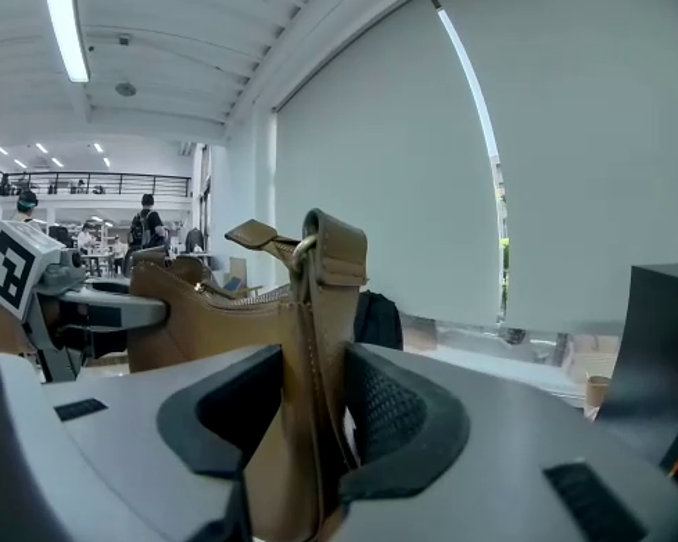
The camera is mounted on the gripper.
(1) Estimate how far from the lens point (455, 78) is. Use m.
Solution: approximately 0.67 m
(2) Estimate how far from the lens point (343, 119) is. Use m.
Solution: approximately 1.17 m
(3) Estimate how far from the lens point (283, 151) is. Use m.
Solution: approximately 1.69 m
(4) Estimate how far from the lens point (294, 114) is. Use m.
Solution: approximately 1.52 m
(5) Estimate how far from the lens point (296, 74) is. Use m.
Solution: approximately 1.31 m
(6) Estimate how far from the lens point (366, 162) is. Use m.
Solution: approximately 1.12 m
